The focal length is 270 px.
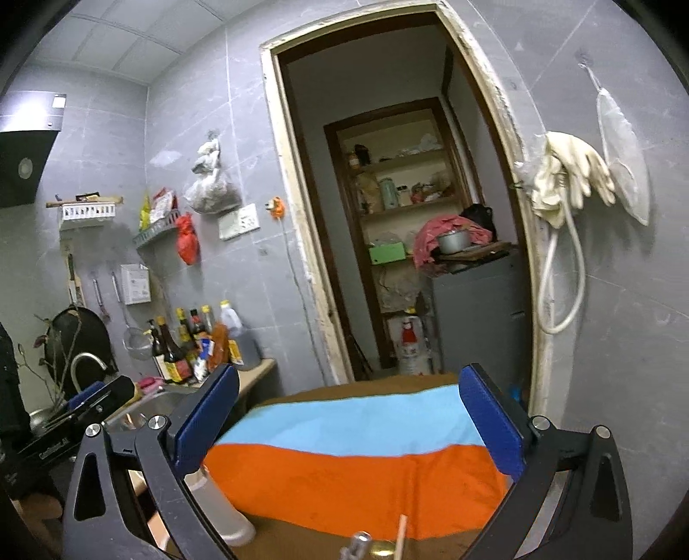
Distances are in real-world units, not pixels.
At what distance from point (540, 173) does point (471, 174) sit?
129.2 centimetres

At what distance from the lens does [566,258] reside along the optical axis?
0.587 meters

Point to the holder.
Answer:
(220, 508)

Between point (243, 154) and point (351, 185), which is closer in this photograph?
point (243, 154)

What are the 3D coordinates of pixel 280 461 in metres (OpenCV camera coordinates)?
(-0.114, 0.299, 0.385)

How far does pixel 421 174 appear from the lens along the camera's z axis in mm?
1910

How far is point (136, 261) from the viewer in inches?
35.11

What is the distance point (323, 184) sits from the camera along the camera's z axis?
6.549 feet

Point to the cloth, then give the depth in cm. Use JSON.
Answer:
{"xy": [353, 465], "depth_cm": 35.6}

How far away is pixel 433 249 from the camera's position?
1.662 m

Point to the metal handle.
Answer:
(360, 543)

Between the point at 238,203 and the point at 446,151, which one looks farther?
the point at 446,151

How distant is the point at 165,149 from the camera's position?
88.2 cm

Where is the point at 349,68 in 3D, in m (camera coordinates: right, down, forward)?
(0.027, -1.662, 1.463)

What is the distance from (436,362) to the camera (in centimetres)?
162.9

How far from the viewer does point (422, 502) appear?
0.840 ft

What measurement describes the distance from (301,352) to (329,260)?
33.3 centimetres

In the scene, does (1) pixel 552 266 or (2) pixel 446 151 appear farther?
(2) pixel 446 151

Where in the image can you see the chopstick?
(401, 539)

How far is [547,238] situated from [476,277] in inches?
17.52

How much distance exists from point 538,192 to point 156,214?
128.0cm
